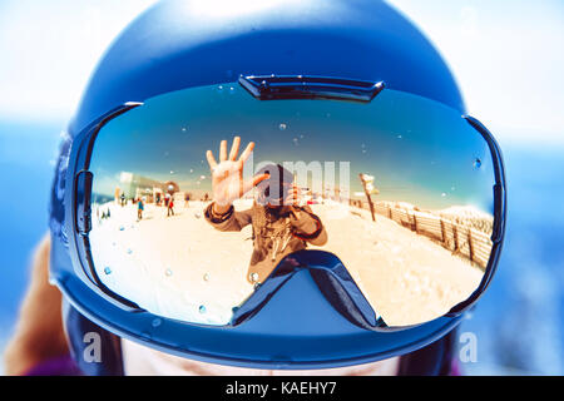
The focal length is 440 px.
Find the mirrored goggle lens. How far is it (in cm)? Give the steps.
Location: (330, 204)
Edge pixels: (93, 201), (491, 201)
Apparent size = 491 − 93 = 398 px
Real size ≈ 17.0 cm
Depth = focal length × real size / apparent size = 440 × 17.0 / 398 = 18.8 cm
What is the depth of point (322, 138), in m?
0.183
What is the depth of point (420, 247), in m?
0.196
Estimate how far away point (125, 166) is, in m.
0.196
